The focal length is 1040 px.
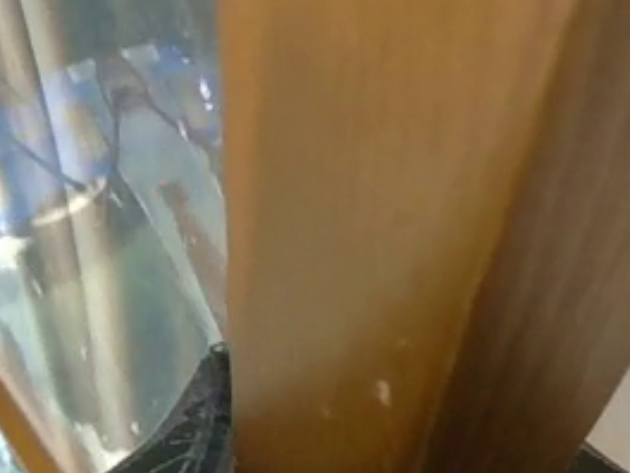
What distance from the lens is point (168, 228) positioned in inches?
11.24

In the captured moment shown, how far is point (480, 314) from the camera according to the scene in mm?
67

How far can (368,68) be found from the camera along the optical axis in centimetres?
6.4

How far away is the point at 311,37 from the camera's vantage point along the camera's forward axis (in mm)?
67

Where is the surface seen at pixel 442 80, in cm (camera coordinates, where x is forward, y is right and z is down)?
(5.9, 0.7, -0.9)

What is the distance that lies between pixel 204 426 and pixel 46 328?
0.298m

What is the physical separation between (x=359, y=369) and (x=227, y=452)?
0.125 feet

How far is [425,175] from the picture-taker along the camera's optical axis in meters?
0.064

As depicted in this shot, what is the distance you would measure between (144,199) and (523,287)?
231mm

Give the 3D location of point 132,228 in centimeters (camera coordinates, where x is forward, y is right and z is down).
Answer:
(30.4, -5.2, -0.2)

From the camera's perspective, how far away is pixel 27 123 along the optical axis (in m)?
0.328

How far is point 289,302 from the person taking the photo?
83mm

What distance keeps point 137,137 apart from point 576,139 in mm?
228

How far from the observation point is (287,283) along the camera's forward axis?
0.083 meters

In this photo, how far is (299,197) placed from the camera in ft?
0.249

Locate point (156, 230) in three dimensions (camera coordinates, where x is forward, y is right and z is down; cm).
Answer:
(29.4, -4.4, -0.2)

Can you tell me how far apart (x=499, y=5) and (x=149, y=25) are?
0.661ft
